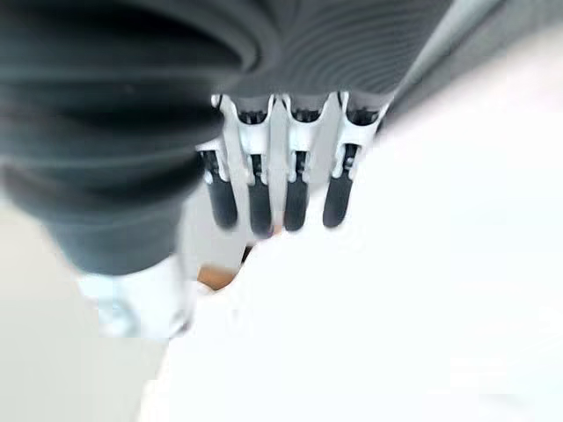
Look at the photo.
Query: Quick one: the point at (57, 79) or the point at (132, 167), which is farther out from the camera? Tell me briefly.
Result: Probably the point at (132, 167).
Query: Which has the larger distance to the camera, the point at (141, 319) or the point at (181, 101)? Tell me briefly.
Result: The point at (141, 319) is the more distant one.
Query: Range to the point at (73, 163)? I need it in meters. Tell me briefly.
Result: About 0.064 m from the camera.
Query: Estimate the camera's range to the point at (130, 145). I need it in meters. Tell me briefly.
Result: The depth is 0.063 m.
